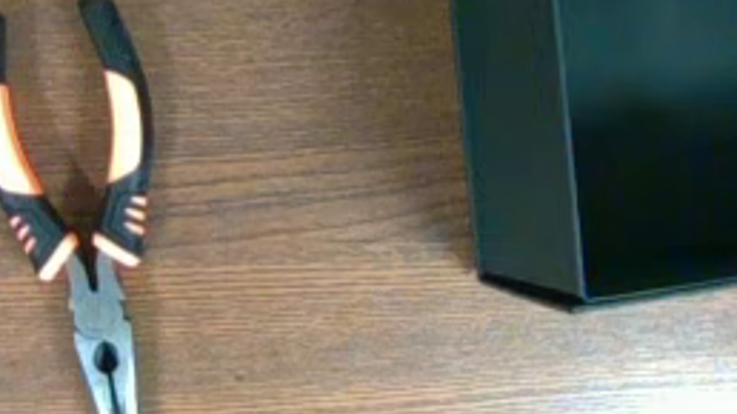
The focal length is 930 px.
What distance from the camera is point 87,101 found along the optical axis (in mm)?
318

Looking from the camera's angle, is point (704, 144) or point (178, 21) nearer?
point (178, 21)

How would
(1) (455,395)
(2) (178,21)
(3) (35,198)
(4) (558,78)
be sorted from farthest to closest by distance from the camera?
(1) (455,395), (2) (178,21), (3) (35,198), (4) (558,78)

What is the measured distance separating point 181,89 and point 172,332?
85mm

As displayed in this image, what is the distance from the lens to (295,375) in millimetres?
337

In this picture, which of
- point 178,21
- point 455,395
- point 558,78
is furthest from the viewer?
point 455,395

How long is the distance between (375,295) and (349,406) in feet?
0.137

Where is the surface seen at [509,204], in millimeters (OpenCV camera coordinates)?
(48, -1, 317)

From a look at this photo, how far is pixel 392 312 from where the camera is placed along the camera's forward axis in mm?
344

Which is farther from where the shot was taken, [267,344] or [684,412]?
[684,412]

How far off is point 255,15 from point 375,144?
0.064m

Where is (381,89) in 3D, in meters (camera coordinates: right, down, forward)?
(0.005, -0.043, 0.341)

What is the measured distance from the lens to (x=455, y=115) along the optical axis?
34.8 cm

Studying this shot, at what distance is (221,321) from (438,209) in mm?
89

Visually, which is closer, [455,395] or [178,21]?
[178,21]

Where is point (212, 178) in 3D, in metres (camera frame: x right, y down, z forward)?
(-0.055, -0.010, 0.329)

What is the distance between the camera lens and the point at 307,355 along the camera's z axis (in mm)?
338

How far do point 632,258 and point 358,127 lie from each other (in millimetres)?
116

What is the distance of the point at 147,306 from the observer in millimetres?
325

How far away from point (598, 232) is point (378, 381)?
102 mm

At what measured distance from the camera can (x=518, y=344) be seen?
14.01 inches

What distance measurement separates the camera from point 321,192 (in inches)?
13.28

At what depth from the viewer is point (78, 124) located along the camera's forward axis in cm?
31.8
